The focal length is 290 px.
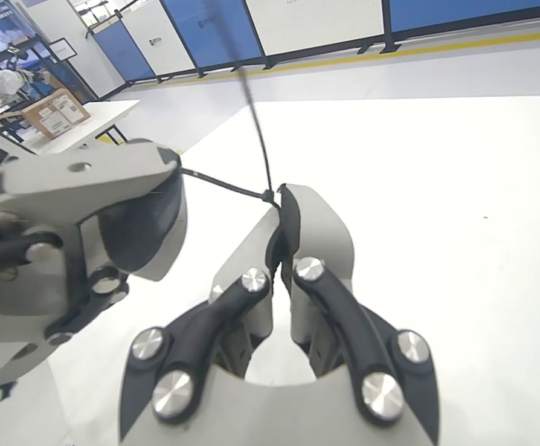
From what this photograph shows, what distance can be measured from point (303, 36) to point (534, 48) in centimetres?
164.6

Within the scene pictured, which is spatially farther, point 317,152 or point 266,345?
point 317,152

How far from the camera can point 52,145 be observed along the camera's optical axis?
4.552 feet

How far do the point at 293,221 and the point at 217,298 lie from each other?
42mm

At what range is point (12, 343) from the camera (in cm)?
11.0

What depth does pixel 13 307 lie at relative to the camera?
0.10m

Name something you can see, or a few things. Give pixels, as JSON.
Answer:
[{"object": "thin black zip tie", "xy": [256, 115]}]

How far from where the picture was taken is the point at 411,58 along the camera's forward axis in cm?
174.5

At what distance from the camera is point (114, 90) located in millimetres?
4089

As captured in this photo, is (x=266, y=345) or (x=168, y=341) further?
(x=266, y=345)

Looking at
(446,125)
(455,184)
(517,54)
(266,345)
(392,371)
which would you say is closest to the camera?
(392,371)

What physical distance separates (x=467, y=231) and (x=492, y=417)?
0.474ft

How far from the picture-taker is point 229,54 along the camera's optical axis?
2.85m

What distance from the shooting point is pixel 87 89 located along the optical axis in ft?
12.01

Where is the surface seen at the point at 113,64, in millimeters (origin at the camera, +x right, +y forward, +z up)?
(-2250, 4007, 2312)

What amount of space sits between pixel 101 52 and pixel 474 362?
504.4 cm

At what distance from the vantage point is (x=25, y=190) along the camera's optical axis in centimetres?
8.3

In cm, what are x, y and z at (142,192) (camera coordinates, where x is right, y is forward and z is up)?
(-4.4, 9.9, 1.1)
